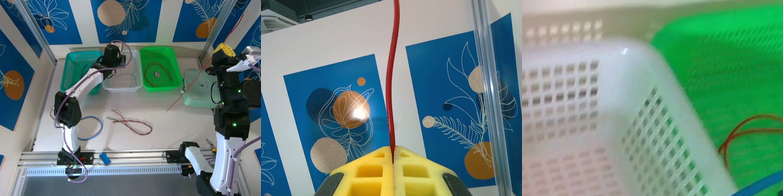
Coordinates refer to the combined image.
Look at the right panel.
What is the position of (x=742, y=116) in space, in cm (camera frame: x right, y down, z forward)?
(9.9, 2.1, 45.1)

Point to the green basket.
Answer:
(748,56)

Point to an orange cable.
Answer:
(771, 124)

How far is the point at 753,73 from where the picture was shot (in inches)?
18.59

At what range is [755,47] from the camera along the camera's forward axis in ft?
1.455

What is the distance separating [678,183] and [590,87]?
0.117 meters

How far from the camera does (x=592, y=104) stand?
1.213ft

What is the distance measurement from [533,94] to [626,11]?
0.122 m

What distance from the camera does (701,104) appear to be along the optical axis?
0.448 meters

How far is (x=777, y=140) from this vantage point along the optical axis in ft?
1.444

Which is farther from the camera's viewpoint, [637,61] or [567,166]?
[567,166]

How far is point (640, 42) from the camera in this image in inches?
13.63

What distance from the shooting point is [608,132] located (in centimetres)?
38.7

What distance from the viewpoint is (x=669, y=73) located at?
1.078 ft

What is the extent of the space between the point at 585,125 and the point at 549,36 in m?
0.090

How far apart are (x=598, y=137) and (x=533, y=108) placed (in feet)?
0.242

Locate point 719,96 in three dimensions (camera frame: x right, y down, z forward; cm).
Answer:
(7.4, 0.0, 45.9)

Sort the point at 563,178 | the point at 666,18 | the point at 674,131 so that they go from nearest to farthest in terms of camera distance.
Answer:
the point at 674,131
the point at 563,178
the point at 666,18
